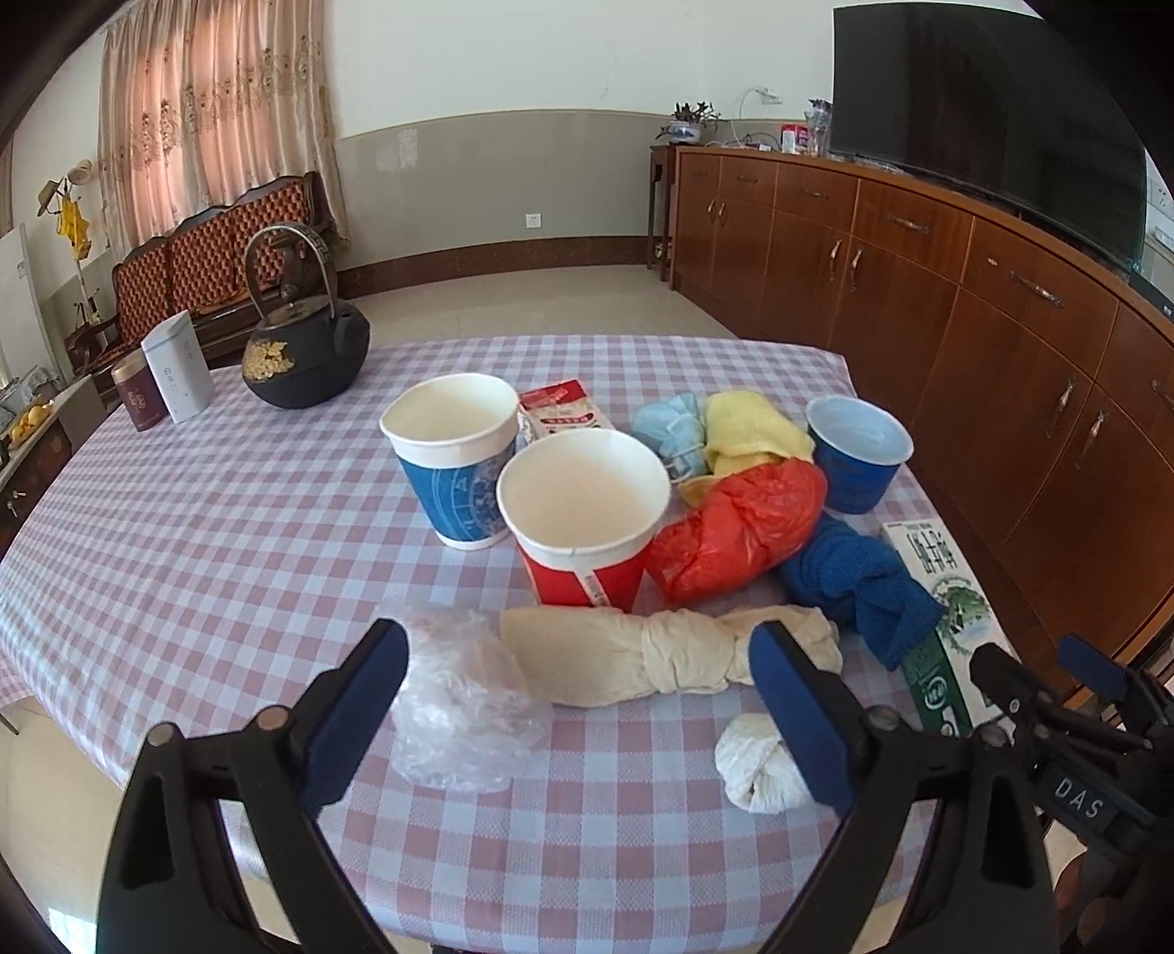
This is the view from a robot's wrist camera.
- I need the image direction: is the small white paper wad up or down from the red paper cup at pixel (587, 521) in this shot?
- down
- Versus the knotted beige bag at pixel (646, 652), is the blue-printed cup at pixel (456, 461) further right or further left in the image?
- left
- If the black iron kettle is your reference, is the blue knit cloth at pixel (858, 587) up or down in this image?
- down
